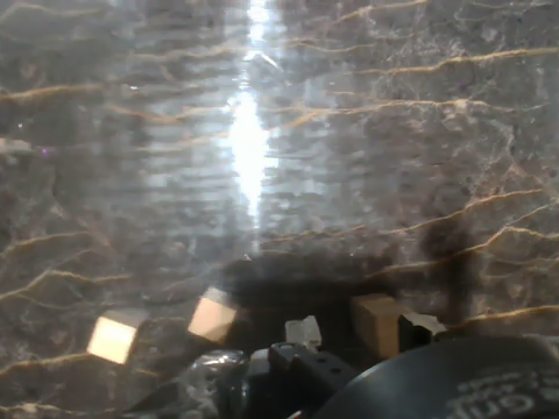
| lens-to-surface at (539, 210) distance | 305 millimeters. |
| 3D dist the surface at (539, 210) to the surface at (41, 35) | 295 millimeters. |
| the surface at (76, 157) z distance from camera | 290 millimeters. |
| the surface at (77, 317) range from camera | 291 millimeters. |
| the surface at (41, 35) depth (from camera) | 289 millimeters. |
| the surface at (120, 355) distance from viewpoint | 273 millimeters. |
